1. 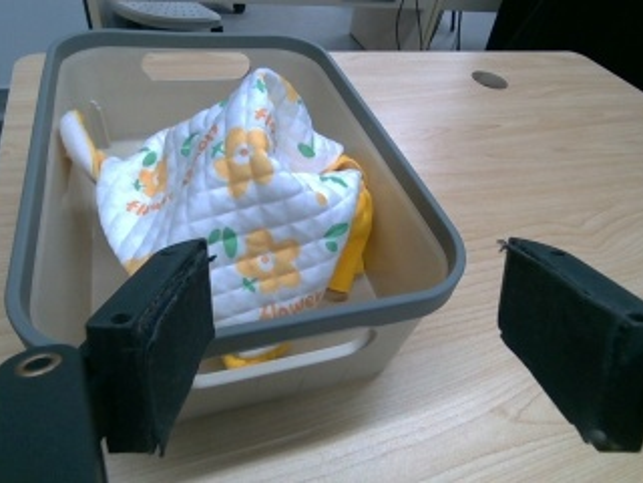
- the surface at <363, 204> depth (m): 0.256
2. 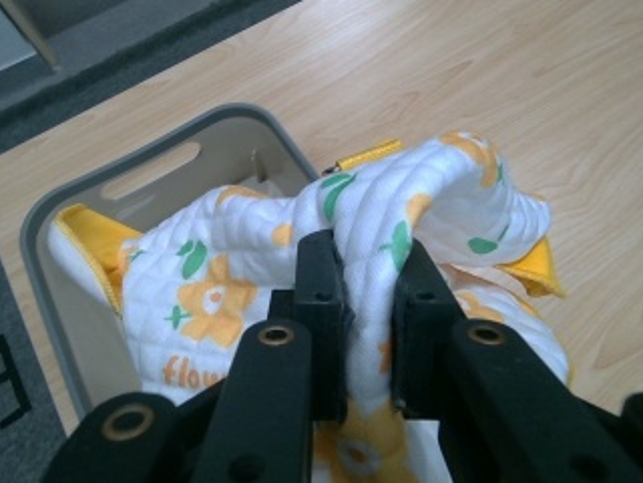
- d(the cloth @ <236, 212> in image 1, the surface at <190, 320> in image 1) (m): 0.108
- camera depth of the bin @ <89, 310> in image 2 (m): 0.303
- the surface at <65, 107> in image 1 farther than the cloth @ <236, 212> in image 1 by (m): 0.083
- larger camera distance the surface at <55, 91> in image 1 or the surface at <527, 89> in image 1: surface at <527, 89> in image 1
